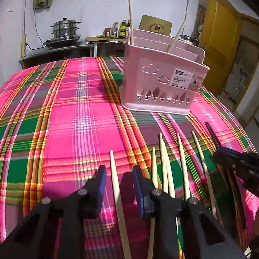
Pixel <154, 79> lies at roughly 18 centimeters from the camera.
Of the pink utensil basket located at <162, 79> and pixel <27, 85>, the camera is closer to the pink utensil basket located at <162, 79>.
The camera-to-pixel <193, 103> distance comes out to 28 centimeters.
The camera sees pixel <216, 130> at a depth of 22 centimeters.
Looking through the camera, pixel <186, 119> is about 22 centimeters away.
